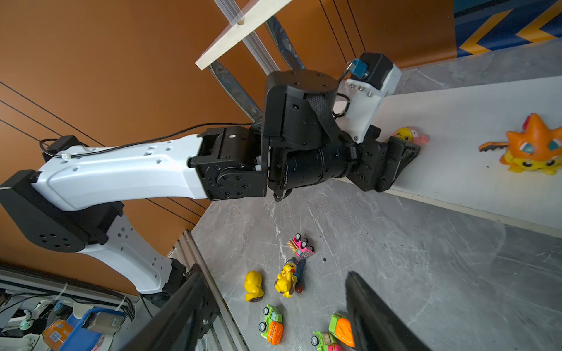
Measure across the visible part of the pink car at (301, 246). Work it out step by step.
Actual span ≈ 4.5 cm
Edges: (294, 237), (308, 256)
Apparent span = sqrt((308 - 294)^2 + (256 - 237)^2) = 24 px
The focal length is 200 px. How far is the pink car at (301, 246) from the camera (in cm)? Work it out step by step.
Distance from the camera = focal length * actual span / apparent span = 200 * 4.5 / 24 = 37.5 cm
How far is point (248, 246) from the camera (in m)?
0.523
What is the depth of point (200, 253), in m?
0.645
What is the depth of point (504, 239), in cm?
24.7
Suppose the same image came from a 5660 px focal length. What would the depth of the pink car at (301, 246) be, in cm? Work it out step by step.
Distance from the camera = focal length * actual span / apparent span = 5660 * 4.5 / 24 = 1061.2 cm
